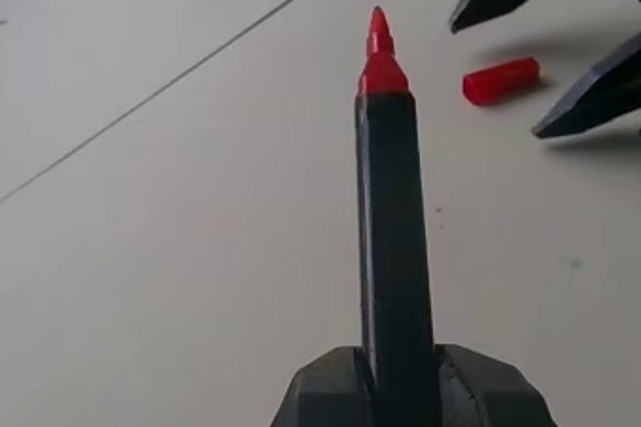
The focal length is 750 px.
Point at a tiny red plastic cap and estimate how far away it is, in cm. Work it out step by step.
Pixel: (486, 87)
Edge pixels: (463, 94), (539, 69)
Span in the image = sqrt((539 - 463)^2 + (94 - 69)^2) = 80 px
Real span: about 3.2 cm
Depth = focal length * real span / span in the image = 750 * 3.2 / 80 = 30.0 cm
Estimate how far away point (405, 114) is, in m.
0.111
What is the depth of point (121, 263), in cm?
24.8
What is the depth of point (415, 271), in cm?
9.8
